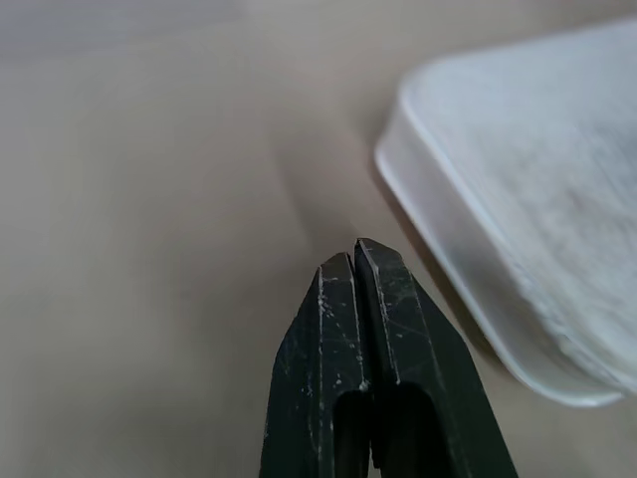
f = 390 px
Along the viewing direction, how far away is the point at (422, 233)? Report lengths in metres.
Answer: I'd estimate 0.115 metres.
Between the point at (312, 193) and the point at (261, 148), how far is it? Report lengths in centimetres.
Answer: roughly 2.3 centimetres
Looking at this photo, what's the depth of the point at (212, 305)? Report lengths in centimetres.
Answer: Close to 9.5 centimetres.
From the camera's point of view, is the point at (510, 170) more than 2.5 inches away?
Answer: Yes.
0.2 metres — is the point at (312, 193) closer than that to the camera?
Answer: Yes.
